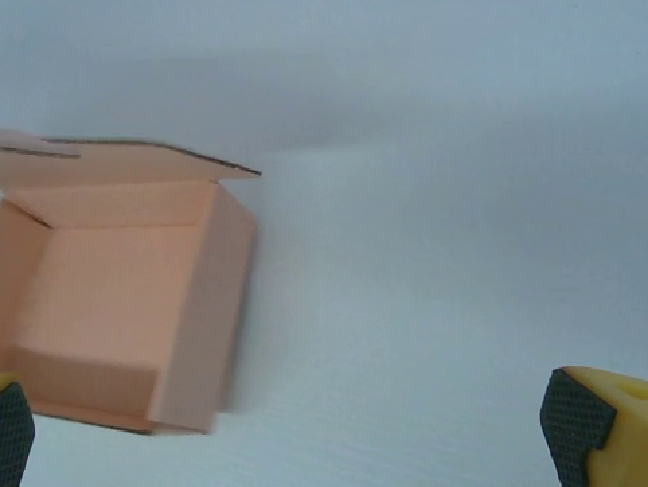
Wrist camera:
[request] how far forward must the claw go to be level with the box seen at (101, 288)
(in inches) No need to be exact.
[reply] 7 in
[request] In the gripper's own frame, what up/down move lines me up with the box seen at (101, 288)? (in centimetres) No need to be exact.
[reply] Down by 10 cm
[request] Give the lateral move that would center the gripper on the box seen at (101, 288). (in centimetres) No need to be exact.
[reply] Left by 10 cm
